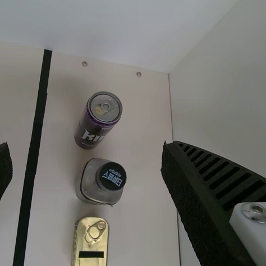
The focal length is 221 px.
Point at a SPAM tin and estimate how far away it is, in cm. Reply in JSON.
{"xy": [90, 244], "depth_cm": 37.0}
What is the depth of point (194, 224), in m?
0.075
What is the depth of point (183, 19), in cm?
42.9
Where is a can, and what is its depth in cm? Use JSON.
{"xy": [97, 120], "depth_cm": 33.2}
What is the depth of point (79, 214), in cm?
42.3
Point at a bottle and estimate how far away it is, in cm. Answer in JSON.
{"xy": [101, 182], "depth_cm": 28.7}
